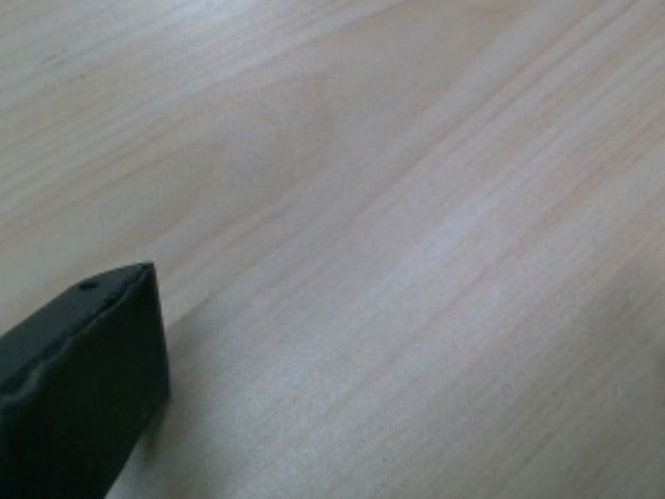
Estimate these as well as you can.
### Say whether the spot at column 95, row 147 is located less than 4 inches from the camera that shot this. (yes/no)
no

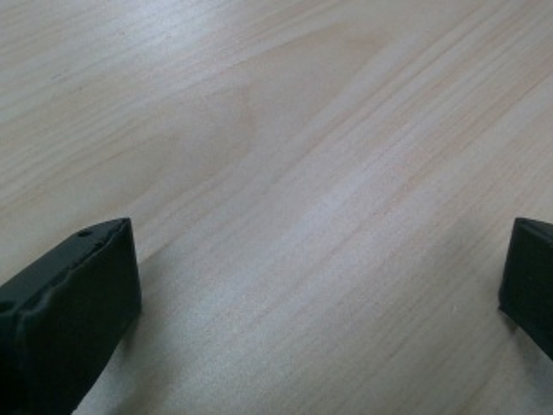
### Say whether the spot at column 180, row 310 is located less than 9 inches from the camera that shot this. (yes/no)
yes

